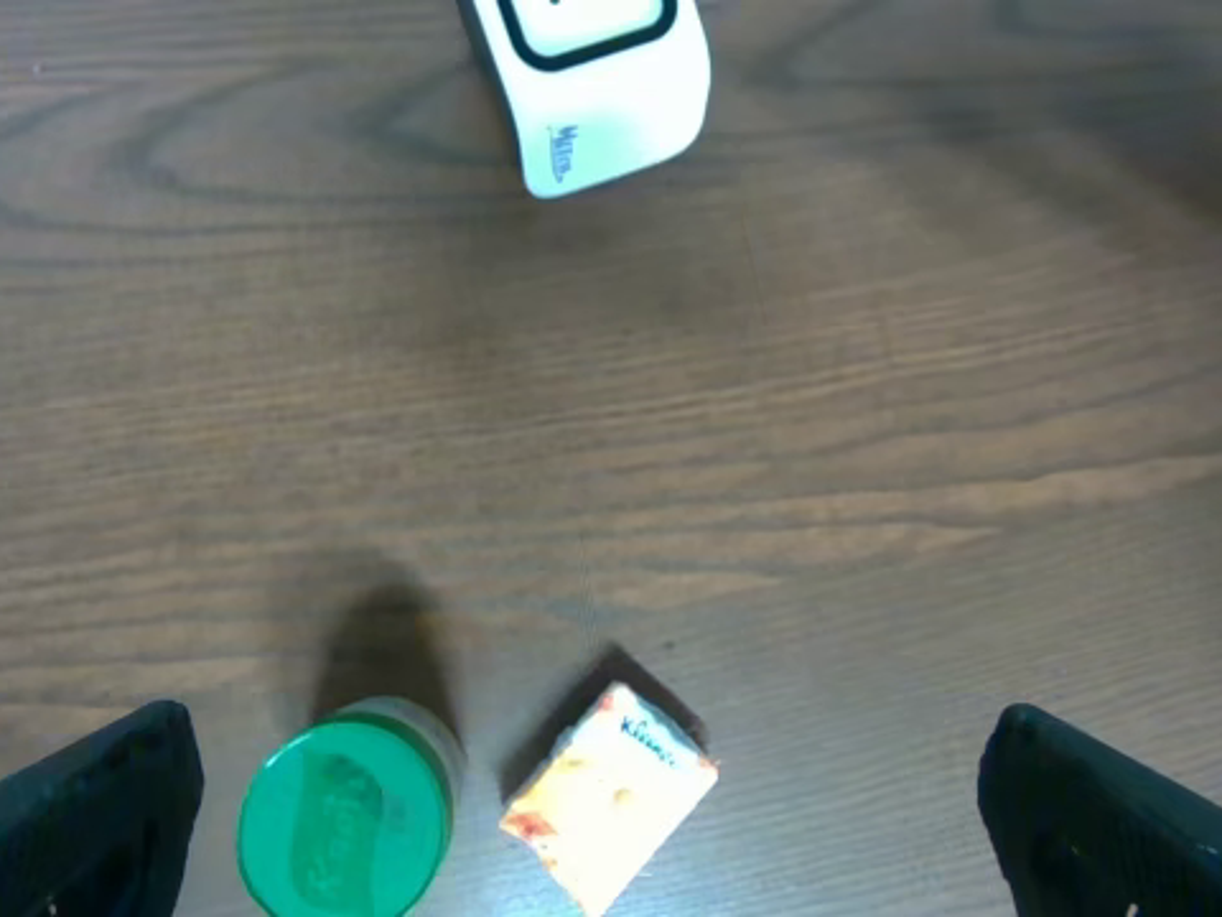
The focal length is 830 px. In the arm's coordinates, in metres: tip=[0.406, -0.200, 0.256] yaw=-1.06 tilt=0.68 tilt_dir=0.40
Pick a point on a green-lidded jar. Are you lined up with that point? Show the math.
Green-lidded jar: pixel (355, 790)
Spot straight below the gripper: (525, 673)
Gap right in the image ~ -0.054 m
Gap up in the image ~ -0.034 m
Image right, in the arm's axes = (cos(yaw), sin(yaw)) = (cos(-1.06), sin(-1.06)) = (0.489, -0.872)
Image up, in the arm's axes = (-sin(yaw), cos(yaw)) = (0.872, 0.489)
Move = gap right * image right + gap up * image up = -0.054 * (0.489, -0.872) + (-0.034) * (0.872, 0.489) = (-0.056, 0.030) m
Goal = tip + move = (0.406, -0.200) + (-0.056, 0.030) = (0.350, -0.170) m
Length of the move = sqrt((-0.056)**2 + 0.030**2) = 0.064 m
Lined up (within 0.02 m)? 0.064 >= 0.02, so no
